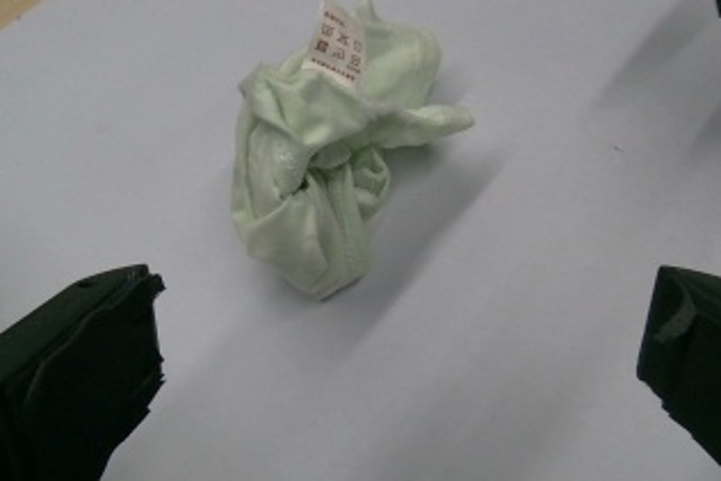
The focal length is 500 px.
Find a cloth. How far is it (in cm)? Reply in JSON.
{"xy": [322, 172], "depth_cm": 19.5}
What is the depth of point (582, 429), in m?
0.18
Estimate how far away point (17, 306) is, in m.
0.23
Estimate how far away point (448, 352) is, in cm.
19.7
